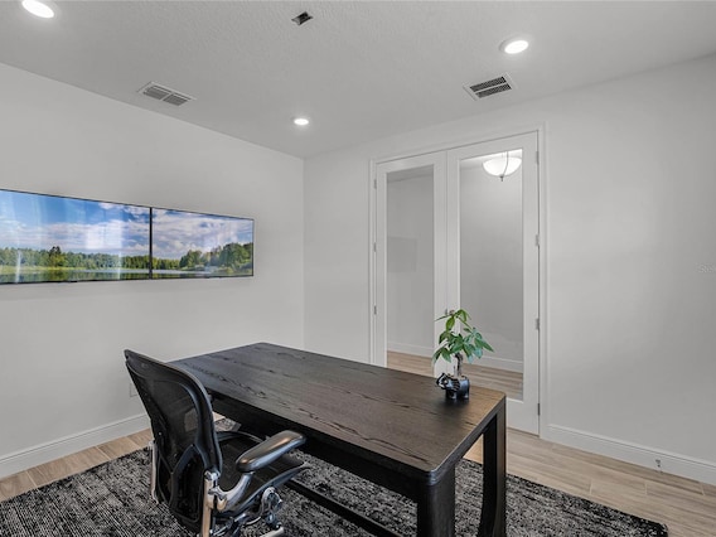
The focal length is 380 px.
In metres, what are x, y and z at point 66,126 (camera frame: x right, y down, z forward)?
(-2.11, -1.03, 2.67)

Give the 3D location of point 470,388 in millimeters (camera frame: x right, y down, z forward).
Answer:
(544, 584, 1880)

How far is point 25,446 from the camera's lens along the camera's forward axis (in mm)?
2473

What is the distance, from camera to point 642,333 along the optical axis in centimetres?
275

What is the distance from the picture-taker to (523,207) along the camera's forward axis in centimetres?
323

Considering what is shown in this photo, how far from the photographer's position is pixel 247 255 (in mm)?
4015

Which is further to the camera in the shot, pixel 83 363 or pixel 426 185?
pixel 426 185

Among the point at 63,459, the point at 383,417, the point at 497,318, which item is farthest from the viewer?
the point at 497,318

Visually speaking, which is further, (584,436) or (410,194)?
(410,194)

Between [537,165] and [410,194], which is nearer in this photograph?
[537,165]

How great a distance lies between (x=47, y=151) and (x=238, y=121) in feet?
4.91

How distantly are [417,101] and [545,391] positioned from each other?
2.54 meters

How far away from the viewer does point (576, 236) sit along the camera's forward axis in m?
2.98

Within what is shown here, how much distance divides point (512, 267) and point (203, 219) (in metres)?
2.83

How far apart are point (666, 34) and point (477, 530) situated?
9.71ft

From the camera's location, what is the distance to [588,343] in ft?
9.63

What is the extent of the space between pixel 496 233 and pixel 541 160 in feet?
2.21

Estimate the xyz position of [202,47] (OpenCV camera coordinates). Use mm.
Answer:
(-947, -1343, 2276)

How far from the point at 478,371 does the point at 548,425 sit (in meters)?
0.66

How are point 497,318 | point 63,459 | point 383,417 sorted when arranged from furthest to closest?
point 497,318 > point 63,459 > point 383,417

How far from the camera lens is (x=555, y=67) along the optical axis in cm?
263

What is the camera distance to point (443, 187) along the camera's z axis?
362cm

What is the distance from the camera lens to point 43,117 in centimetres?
256
